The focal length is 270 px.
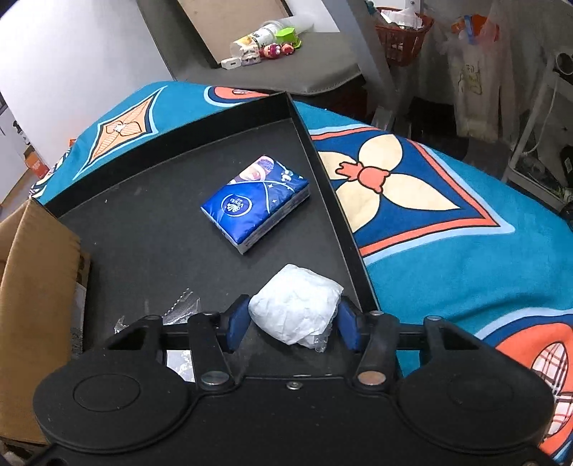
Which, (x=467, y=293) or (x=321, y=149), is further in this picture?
(x=321, y=149)

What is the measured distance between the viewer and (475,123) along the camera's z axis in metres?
0.410

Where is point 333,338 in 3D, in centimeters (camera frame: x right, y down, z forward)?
(2.4, 6.2, 15.2)

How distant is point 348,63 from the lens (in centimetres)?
41.8

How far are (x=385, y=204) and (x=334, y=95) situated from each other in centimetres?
26.8

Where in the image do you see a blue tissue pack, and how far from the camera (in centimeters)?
(256, 203), 18.5 centimeters

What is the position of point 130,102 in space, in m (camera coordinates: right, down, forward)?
(-0.349, -0.284, 0.441)

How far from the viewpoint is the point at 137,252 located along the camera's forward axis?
21.1cm

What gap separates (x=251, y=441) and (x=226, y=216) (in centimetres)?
16.1

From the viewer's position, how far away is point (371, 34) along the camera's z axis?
302mm

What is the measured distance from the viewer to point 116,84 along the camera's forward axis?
1035 millimetres

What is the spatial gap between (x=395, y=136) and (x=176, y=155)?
0.760ft

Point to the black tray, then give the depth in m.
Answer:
[143, 215], 0.233 m

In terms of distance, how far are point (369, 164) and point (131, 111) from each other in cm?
46.1

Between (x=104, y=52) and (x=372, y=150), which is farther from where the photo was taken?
(x=104, y=52)

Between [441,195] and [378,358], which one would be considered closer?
[378,358]

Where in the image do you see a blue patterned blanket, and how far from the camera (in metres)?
(448,222), 0.178 metres

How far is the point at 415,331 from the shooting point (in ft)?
0.276

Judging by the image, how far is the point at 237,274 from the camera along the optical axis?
0.185 m

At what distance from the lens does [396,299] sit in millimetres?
159
